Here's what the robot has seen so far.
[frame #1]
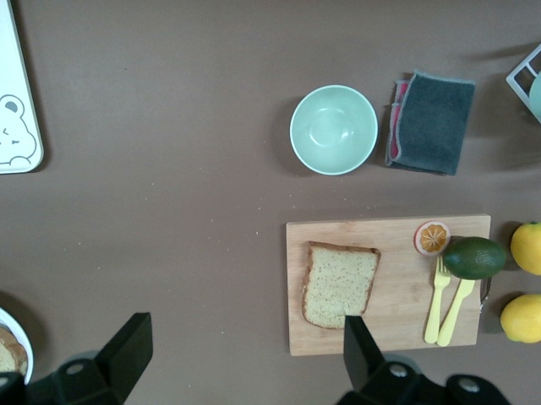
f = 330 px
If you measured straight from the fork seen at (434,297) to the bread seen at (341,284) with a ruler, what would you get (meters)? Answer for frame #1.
From the fork seen at (434,297) to the bread seen at (341,284) it is 0.167 m.

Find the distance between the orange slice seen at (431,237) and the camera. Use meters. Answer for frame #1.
Looking through the camera, the orange slice seen at (431,237) is about 0.518 m away.

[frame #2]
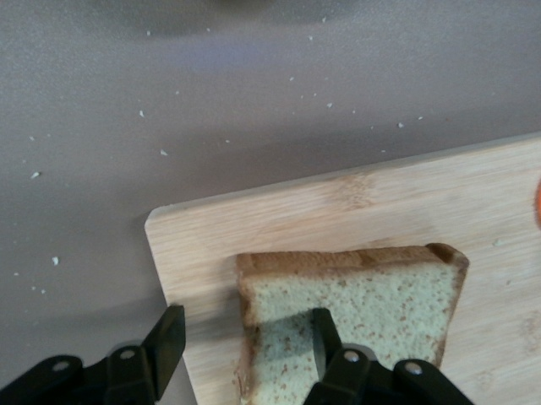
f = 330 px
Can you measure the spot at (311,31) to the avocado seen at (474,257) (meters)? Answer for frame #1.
The distance from the spot at (311,31) to the avocado seen at (474,257) is 0.402 m.

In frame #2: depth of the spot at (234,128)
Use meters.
The depth of the spot at (234,128) is 0.152 m.

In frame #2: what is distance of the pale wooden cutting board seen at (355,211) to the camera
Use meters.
The pale wooden cutting board seen at (355,211) has a depth from the camera of 0.160 m.

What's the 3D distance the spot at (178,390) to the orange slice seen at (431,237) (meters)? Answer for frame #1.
The orange slice seen at (431,237) lies at a distance from the spot at (178,390) of about 0.514 m.

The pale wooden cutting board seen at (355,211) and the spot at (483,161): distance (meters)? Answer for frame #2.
From the pale wooden cutting board seen at (355,211) to the spot at (483,161) it is 0.074 m.

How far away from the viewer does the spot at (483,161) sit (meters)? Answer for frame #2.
The distance from the camera to the spot at (483,161) is 0.168 m.

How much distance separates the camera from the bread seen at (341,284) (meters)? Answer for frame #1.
The distance from the camera to the bread seen at (341,284) is 0.518 m.

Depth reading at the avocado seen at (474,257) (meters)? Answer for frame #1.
Relative to the camera, the avocado seen at (474,257) sits at a depth of 0.469 m.

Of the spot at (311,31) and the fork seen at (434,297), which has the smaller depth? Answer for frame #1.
Looking at the spot at (311,31) and the fork seen at (434,297), the camera sits closer to the spot at (311,31).

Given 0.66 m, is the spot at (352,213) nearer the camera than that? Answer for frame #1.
yes

